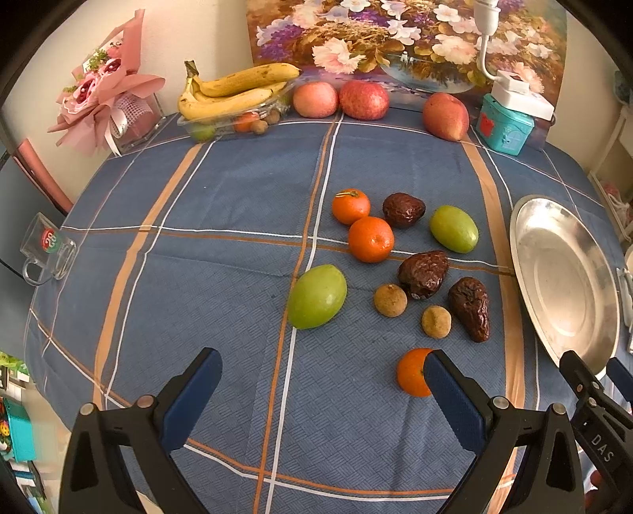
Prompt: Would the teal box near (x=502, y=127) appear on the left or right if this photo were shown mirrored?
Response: left

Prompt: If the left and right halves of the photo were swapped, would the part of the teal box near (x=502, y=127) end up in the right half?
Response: no

